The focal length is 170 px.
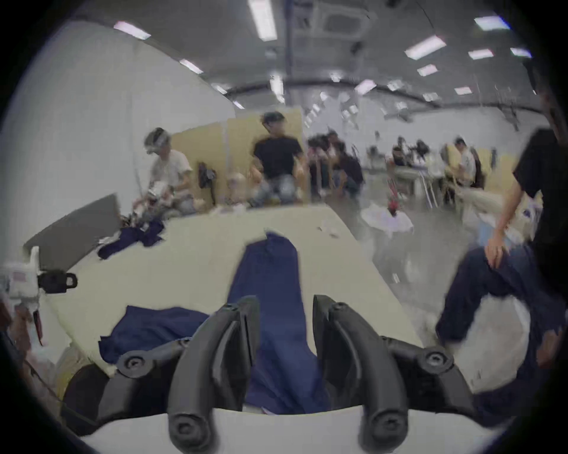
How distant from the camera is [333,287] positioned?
45.7cm

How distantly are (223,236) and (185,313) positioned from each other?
0.487 metres

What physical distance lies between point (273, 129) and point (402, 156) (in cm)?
368.8

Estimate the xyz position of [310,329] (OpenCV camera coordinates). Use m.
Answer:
(0.062, 0.235, 0.340)

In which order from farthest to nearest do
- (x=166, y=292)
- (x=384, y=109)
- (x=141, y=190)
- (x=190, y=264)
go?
(x=384, y=109), (x=141, y=190), (x=190, y=264), (x=166, y=292)

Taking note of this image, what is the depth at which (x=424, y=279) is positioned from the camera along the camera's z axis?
94.2 centimetres

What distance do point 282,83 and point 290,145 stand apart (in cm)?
538.3

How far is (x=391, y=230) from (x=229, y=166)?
78.04 inches

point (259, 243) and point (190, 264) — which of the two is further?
point (259, 243)

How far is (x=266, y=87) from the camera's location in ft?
17.318

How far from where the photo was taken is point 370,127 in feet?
20.227

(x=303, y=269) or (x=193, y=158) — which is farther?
(x=193, y=158)

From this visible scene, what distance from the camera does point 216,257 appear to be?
646 mm

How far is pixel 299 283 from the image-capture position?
1.568 ft

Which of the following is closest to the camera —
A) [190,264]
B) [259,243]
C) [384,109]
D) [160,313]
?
[160,313]

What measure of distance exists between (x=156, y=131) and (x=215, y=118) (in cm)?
342.8

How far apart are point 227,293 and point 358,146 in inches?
316.31

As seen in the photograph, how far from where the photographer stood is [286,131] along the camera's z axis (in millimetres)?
1818

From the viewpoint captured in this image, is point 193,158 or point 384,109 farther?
point 384,109

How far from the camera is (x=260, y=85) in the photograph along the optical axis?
17.115ft

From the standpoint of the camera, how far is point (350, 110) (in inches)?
233.69

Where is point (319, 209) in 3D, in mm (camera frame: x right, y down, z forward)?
(237, -116, 1092)

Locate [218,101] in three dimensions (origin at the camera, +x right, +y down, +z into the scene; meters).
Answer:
(-1.935, -3.719, 3.814)
